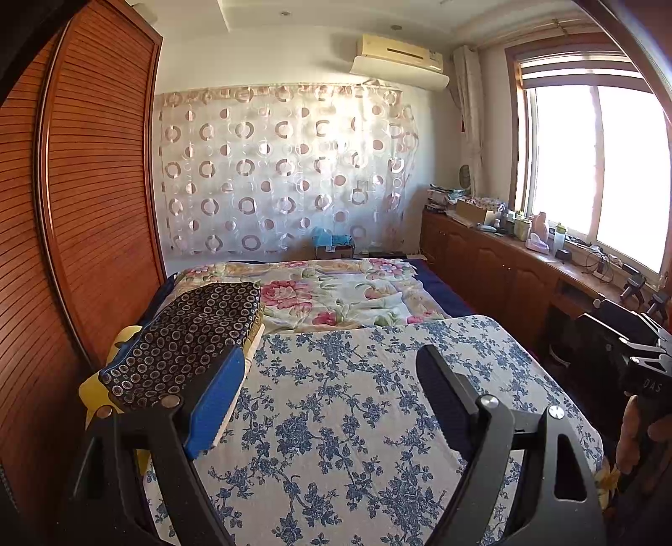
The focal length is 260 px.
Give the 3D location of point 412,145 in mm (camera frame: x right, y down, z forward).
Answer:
(702, -1174, 1922)

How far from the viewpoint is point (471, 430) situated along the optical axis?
2.39 inches

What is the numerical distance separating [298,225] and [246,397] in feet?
6.023

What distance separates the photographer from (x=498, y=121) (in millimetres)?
1445

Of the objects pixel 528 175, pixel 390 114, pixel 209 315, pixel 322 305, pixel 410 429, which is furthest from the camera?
pixel 390 114

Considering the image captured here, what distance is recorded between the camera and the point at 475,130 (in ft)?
5.306

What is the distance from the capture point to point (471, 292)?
165.9 centimetres

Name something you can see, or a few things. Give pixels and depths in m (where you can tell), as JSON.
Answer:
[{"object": "wooden wardrobe", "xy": [83, 209]}, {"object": "blue-flowered table", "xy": [357, 419], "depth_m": 0.314}, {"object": "flowered quilt", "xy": [336, 294], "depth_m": 1.192}]

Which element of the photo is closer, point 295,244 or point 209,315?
point 209,315

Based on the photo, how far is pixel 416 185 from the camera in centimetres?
207.9

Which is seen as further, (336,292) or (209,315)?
(336,292)

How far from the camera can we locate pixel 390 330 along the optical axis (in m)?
0.500

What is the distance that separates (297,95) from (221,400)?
2.150 metres

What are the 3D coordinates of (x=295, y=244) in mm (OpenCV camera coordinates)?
(-295, -316, 2112)

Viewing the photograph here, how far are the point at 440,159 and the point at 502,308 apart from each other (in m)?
1.444

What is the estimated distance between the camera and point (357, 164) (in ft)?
6.329

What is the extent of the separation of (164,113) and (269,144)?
977 millimetres

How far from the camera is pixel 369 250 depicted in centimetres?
222.4
